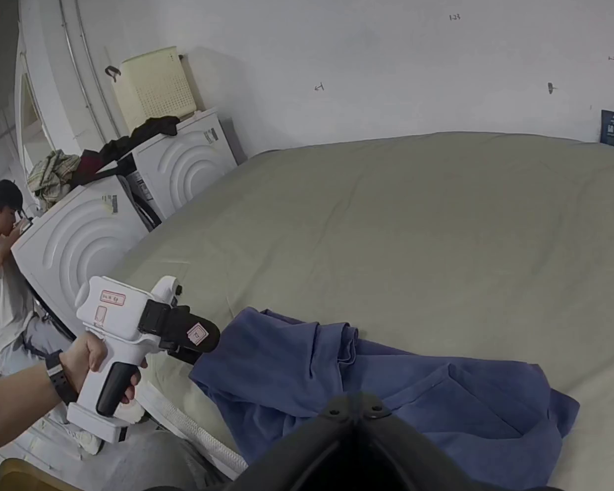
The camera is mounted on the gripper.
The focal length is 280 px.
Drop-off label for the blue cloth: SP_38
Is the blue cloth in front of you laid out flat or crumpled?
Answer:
The blue cloth is crumpled.
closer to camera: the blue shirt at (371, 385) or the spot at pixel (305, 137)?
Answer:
the blue shirt at (371, 385)
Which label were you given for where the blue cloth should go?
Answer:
The label for the blue cloth is SP_38.
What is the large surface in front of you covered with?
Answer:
It is covered with an olive-green sheet.
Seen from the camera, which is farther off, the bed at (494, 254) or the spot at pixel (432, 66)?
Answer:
the spot at pixel (432, 66)
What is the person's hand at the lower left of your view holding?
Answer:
The hand is holding a white and black handheld gripper device.
